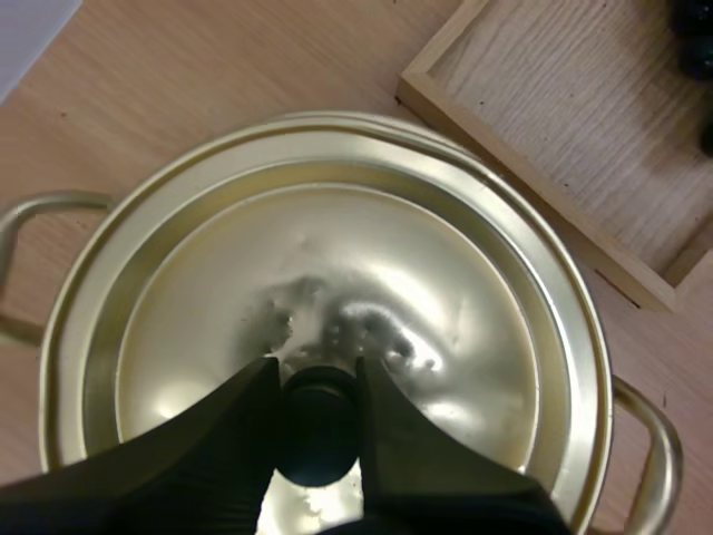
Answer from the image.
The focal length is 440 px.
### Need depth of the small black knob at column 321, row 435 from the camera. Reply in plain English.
It's roughly 4.5 inches from the lens.

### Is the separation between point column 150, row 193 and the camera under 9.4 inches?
yes

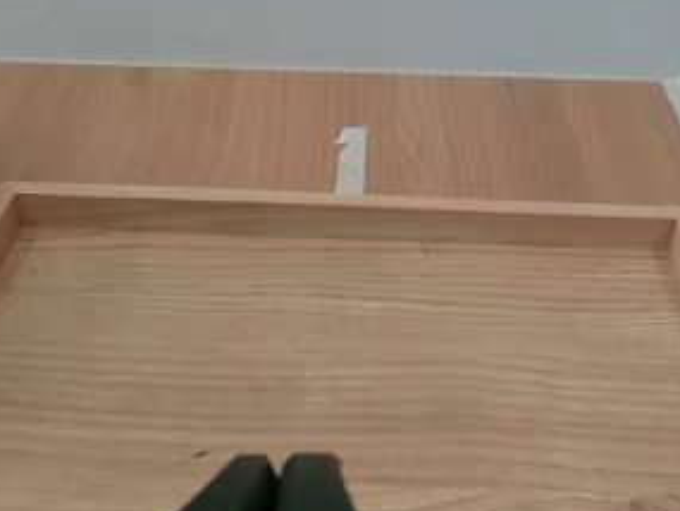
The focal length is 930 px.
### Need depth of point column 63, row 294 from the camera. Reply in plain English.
It's roughly 12.8 inches from the lens.

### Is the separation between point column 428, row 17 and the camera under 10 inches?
no

